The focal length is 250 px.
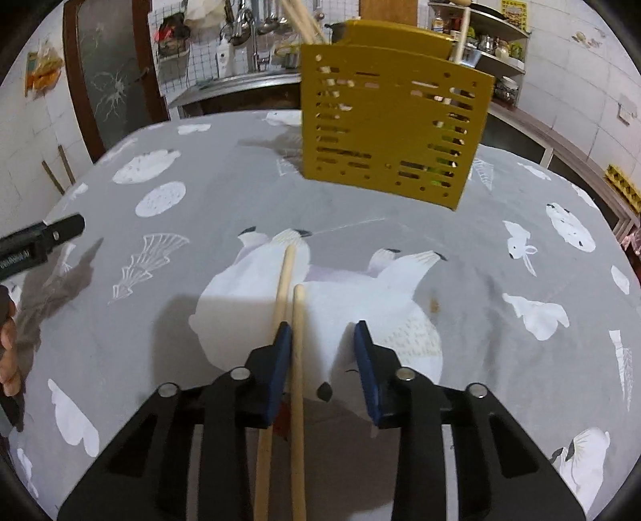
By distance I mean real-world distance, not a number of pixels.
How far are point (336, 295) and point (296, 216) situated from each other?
0.08m

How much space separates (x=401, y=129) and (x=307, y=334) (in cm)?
16.7

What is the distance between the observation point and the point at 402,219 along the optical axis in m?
0.19

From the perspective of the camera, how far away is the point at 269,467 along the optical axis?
0.271 ft

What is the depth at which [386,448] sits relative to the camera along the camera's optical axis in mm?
89

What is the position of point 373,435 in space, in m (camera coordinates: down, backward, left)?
(0.081, -0.094, -0.024)

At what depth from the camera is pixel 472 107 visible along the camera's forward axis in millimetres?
134

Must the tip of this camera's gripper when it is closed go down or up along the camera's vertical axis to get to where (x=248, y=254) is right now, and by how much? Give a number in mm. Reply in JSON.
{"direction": "up", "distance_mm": 43}

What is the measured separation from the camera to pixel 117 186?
239 mm

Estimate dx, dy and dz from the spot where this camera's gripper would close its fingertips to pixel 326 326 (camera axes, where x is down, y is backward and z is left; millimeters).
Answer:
(-2, -3, -1)

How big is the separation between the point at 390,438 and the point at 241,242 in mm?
157

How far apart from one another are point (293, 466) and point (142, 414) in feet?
0.23

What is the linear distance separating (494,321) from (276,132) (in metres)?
0.33

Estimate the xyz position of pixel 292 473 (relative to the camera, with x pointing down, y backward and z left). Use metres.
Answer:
(0.095, -0.081, 0.013)

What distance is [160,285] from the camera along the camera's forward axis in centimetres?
14.7

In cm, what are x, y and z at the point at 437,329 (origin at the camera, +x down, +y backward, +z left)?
(3.8, -12.8, -6.7)

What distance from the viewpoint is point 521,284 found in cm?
14.7

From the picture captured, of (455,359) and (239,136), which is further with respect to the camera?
(239,136)

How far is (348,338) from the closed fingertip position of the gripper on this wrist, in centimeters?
1.4

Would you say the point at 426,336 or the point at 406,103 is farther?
the point at 406,103

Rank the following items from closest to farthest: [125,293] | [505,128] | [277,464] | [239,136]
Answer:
[277,464] → [125,293] → [239,136] → [505,128]

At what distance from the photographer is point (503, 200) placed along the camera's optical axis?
0.712 ft

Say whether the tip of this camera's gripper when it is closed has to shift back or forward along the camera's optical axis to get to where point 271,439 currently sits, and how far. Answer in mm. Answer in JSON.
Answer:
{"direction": "back", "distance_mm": 37}

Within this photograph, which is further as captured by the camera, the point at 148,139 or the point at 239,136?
the point at 148,139

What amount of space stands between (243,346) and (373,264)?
9.5 cm

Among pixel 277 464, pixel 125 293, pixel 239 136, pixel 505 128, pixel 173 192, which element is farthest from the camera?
pixel 505 128

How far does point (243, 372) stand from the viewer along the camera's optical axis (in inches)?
3.02
